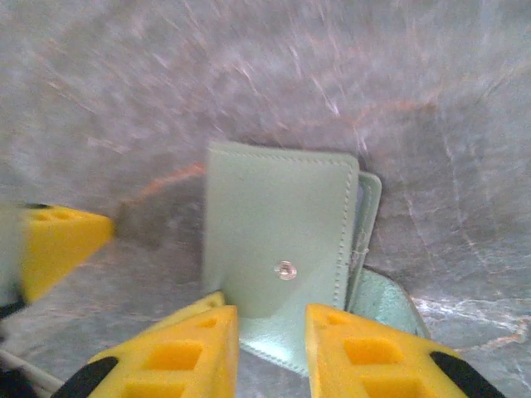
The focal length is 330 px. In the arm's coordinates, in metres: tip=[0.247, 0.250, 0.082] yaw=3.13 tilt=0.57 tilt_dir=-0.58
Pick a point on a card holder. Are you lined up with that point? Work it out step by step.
Card holder: at (280, 205)
Spot straight below the gripper: (326, 263)
Gap right in the picture: about -0.019 m
Gap up in the picture: about 0.024 m
Picture right, in the arm's axes = (cos(yaw), sin(yaw)) = (cos(3.13), sin(3.13)) = (-1.000, 0.012)
Picture up, in the arm's axes = (-sin(yaw), cos(yaw)) = (-0.012, -1.000)
Move = gap right * picture right + gap up * picture up = -0.019 * (-1.000, 0.012) + 0.024 * (-0.012, -1.000) = (0.019, -0.024) m
Goal = tip + move = (0.247, 0.250) + (0.019, -0.024) = (0.266, 0.226) m
Length of the move = sqrt(0.019^2 + (-0.024)^2) = 0.031 m
Lined up (within 0.02 m)? 0.031 >= 0.02, so no
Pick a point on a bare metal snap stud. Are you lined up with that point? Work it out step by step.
Bare metal snap stud: at (286, 271)
Spot straight below the gripper: (326, 263)
Gap right in the picture: about -0.018 m
Gap up in the picture: about -0.007 m
Picture right, in the arm's axes = (cos(yaw), sin(yaw)) = (cos(3.13), sin(3.13)) = (-1.000, 0.012)
Picture up, in the arm's axes = (-sin(yaw), cos(yaw)) = (-0.012, -1.000)
Move = gap right * picture right + gap up * picture up = -0.018 * (-1.000, 0.012) + (-0.007) * (-0.012, -1.000) = (0.018, 0.007) m
Goal = tip + move = (0.247, 0.250) + (0.018, 0.007) = (0.265, 0.257) m
Length of the move = sqrt(0.018^2 + 0.007^2) = 0.019 m
Lined up (within 0.02 m)? 0.019 < 0.02, so yes
